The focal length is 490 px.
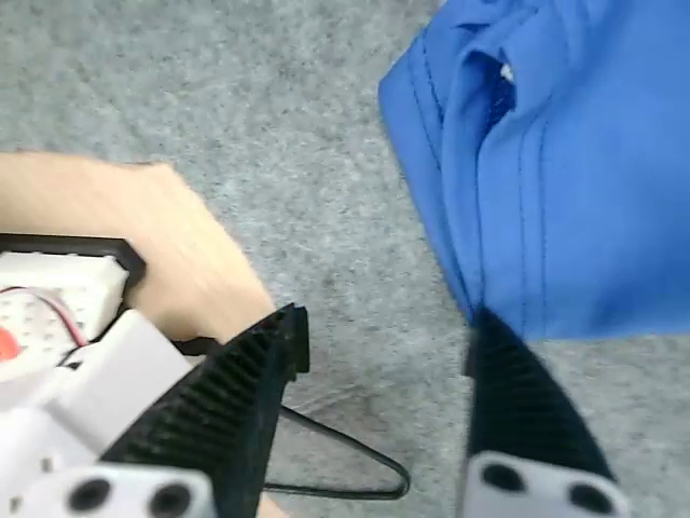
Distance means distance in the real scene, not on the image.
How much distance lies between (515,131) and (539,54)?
19 millimetres

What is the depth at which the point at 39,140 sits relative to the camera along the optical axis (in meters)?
0.156

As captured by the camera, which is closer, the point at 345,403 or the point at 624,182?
the point at 624,182

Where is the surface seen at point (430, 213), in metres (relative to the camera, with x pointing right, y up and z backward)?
(0.027, 0.012, -0.146)

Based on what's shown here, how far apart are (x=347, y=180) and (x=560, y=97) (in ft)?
0.205

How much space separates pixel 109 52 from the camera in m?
0.138

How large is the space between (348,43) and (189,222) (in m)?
0.079

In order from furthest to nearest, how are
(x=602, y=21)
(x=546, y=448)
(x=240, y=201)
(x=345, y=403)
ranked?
1. (x=345, y=403)
2. (x=240, y=201)
3. (x=602, y=21)
4. (x=546, y=448)

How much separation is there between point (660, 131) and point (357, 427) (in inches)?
6.20

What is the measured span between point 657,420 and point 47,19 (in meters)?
0.245

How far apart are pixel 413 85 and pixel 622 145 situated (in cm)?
5.8

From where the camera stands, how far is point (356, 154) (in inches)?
5.79

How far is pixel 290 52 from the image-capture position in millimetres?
133

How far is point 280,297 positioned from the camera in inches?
7.13

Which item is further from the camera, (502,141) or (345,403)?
(345,403)

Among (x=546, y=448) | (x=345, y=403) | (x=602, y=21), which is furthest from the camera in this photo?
(x=345, y=403)

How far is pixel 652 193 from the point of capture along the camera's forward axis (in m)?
0.135

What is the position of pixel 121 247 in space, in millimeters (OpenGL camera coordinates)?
(-78, 2, -176)

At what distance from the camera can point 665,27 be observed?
4.62 inches

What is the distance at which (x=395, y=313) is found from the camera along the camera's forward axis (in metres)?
0.177

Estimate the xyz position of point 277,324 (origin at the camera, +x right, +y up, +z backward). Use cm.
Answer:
(-1.6, -1.8, -12.5)

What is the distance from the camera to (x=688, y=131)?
4.94 inches

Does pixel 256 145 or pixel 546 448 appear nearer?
pixel 546 448
